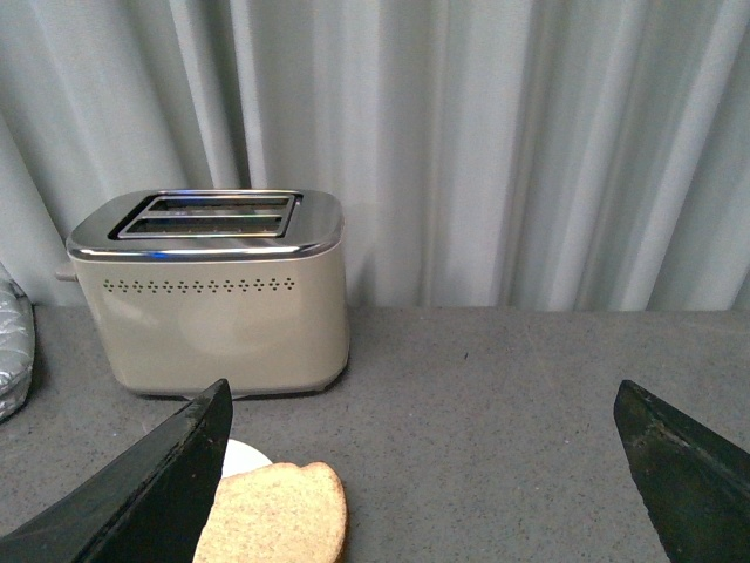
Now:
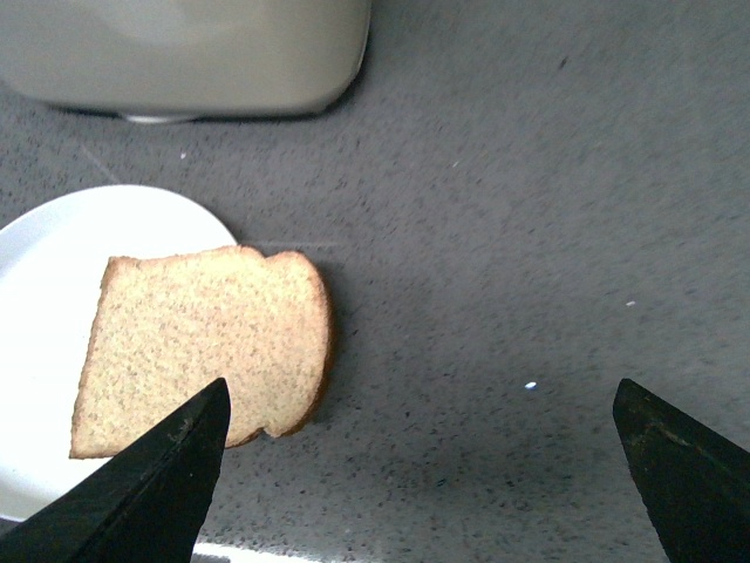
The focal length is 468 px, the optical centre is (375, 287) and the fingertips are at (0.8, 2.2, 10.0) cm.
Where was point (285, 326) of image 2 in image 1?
[316, 508]
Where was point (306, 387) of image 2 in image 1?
[334, 544]
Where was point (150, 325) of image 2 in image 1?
[217, 523]
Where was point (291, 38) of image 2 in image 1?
[312, 345]
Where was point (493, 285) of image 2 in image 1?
[447, 485]
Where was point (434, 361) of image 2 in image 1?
[415, 539]
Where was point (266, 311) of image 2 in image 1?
[302, 501]
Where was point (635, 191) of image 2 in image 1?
[524, 421]
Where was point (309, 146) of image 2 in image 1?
[316, 410]
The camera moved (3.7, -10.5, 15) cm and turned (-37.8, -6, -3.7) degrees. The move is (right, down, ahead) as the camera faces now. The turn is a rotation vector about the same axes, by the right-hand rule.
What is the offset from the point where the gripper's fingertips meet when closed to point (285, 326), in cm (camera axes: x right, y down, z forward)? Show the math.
Same point in image 1: (316, 508)
Lens distortion: small
Without the rotation = (316, 508) rotated by (37.8, 6, 3.7) degrees = (366, 180)
Disparity in y = 180 - 326 = -146 px
Pixels from centre = 180 - 287 = -107 px
Depth = (focal length · move down - pixels from centre · move ahead) / disparity = (468 · (-10.5) - (-107) · 15) / (-146) = (-4914 - (-1605)) / (-146) = -3309 / (-146) = 22.7 cm
Right of the camera = (x - centre x) · depth / focal length = (285 - 375) · 22.7 / 468 = -4.4 cm
Down from the camera = (y - centre y) · depth / focal length = (326 - 287) · 22.7 / 468 = 1.9 cm
Offset = (right, down, depth) - fingertips = (-4.4, 1.9, 22.7) - (0.8, 2.2, 10.0) = (-5.2, -0.3, 12.7) cm
Between the fingers? no
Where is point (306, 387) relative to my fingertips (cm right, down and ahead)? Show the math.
Same point in image 1: (334, 544)
Lens distortion: small
Without the rotation = (334, 544) rotated by (37.8, 6, 3.7) degrees = (382, 211)
Disparity in y = 211 - 387 = -176 px
Pixels from centre = 211 - 287 = -76 px
Depth = (focal length · move down - pixels from centre · move ahead) / disparity = (468 · (-10.5) - (-76) · 15) / (-176) = (-4914 - (-1140)) / (-176) = -3774 / (-176) = 21.4 cm
Right of the camera = (x - centre x) · depth / focal length = (306 - 375) · 21.4 / 468 = -3.2 cm
Down from the camera = (y - centre y) · depth / focal length = (387 - 287) · 21.4 / 468 = 4.6 cm
Offset = (right, down, depth) - fingertips = (-3.2, 4.6, 21.4) - (0.8, 2.2, 10.0) = (-4.0, 2.4, 11.4) cm
Between the fingers? no
